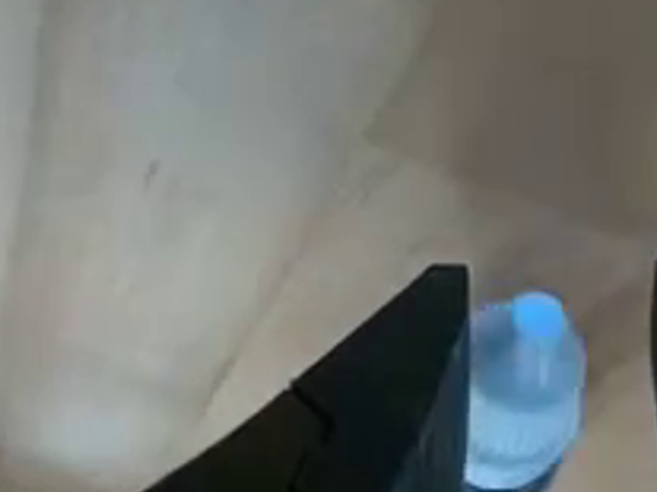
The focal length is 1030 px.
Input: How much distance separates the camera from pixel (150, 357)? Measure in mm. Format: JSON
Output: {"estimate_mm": 148}
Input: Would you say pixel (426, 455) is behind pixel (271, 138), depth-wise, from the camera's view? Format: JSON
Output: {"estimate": false}
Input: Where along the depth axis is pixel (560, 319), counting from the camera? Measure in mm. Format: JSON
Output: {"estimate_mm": 118}
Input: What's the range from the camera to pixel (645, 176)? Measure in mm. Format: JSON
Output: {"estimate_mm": 97}
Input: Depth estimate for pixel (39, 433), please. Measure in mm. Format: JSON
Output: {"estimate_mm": 178}
